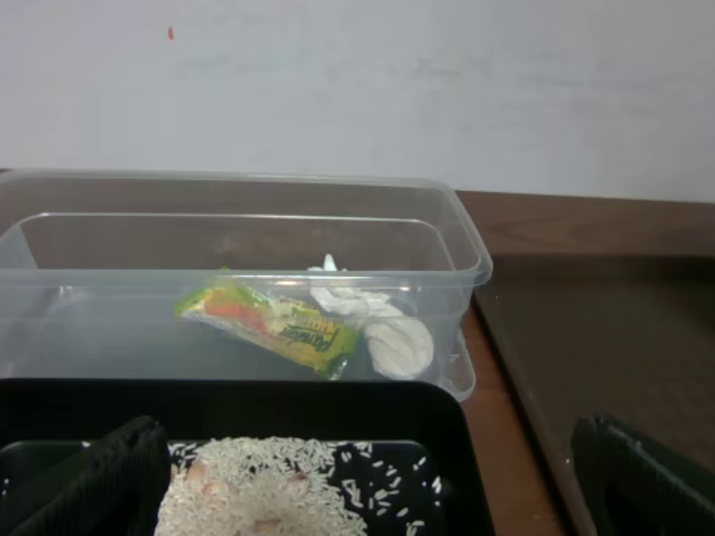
Could you estimate how much farther point (253,143) is from the camera than point (514,425)?

around 11.3 inches

What's the camera's distance to point (81,252)?

around 14.7 inches

Depth reading at point (681,160)?

around 23.1 inches

i need the depth for point (282,362)

around 11.4 inches

